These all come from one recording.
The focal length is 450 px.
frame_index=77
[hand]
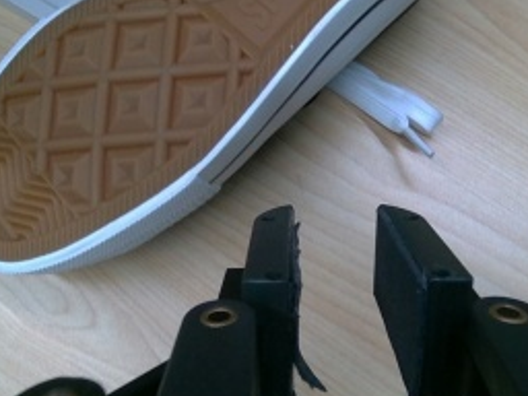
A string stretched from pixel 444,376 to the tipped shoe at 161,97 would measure 12.4 cm.
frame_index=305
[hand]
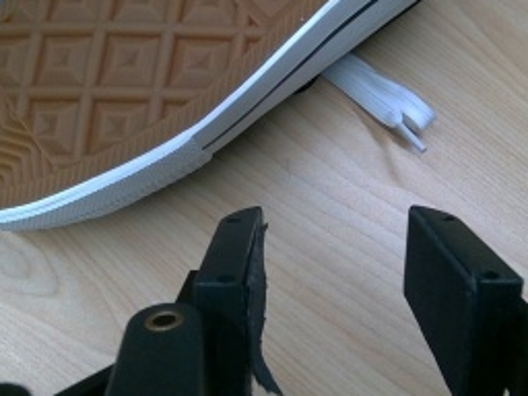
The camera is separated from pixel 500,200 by 19.7 cm.
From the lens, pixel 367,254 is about 18.8 cm away.
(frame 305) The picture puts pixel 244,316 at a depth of 7.4 cm.
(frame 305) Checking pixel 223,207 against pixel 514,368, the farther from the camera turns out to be pixel 223,207.
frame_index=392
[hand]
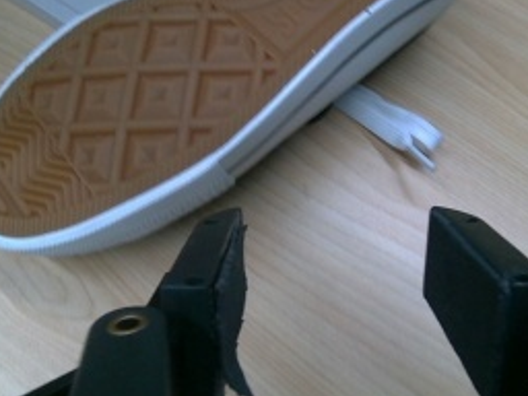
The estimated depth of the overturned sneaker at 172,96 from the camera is 16.8 cm.
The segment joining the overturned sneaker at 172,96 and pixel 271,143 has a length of 4.0 cm.
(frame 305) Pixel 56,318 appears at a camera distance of 17.6 cm.
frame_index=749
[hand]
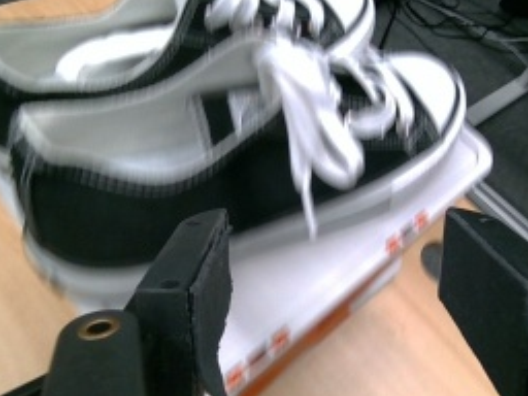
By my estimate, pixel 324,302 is 21.0 cm from the camera.
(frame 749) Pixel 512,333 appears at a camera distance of 7.1 cm.
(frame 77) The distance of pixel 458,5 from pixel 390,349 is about 17.6 cm.
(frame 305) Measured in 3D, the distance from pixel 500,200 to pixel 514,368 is 14.7 cm.
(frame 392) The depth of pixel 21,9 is 26.2 cm.
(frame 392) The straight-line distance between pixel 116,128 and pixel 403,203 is 12.8 cm.
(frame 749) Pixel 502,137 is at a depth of 150.3 cm.
